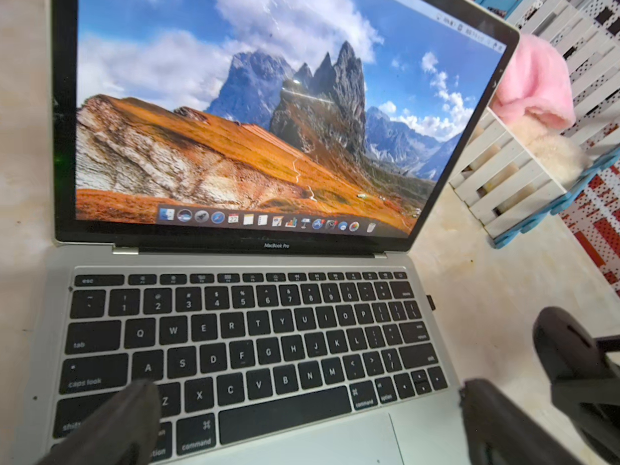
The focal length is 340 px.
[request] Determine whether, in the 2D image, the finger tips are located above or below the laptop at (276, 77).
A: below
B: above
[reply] A: below
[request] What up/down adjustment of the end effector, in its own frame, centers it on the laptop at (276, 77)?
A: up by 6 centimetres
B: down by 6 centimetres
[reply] A: up by 6 centimetres
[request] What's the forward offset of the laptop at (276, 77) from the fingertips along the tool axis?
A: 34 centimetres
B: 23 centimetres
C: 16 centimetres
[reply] C: 16 centimetres
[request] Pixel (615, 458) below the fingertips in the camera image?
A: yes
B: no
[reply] A: yes
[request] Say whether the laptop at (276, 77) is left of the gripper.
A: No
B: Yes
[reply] B: Yes
